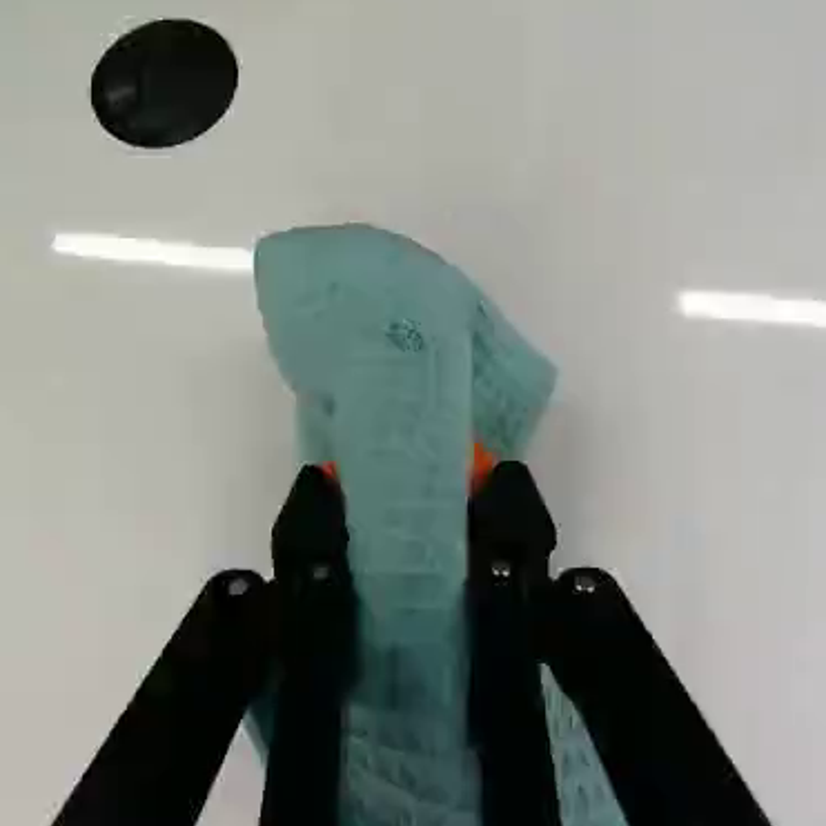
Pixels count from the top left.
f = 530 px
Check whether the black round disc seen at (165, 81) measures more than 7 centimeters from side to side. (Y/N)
Y
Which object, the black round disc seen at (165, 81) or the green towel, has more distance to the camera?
the black round disc
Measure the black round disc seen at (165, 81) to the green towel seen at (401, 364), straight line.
29.4 centimeters
